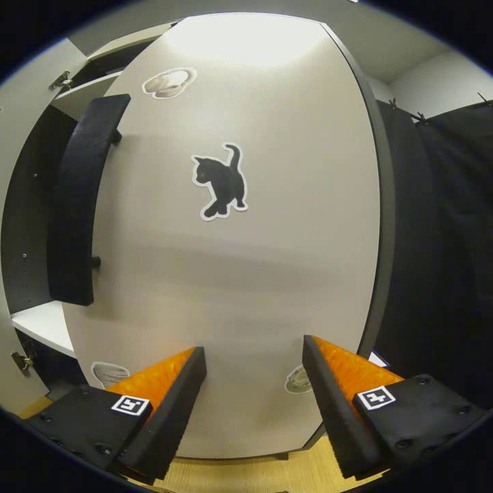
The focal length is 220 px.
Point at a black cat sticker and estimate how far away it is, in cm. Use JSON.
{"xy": [220, 177], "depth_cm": 13.8}
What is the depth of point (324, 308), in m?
0.15
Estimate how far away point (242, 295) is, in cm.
14.5
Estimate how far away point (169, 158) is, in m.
0.13
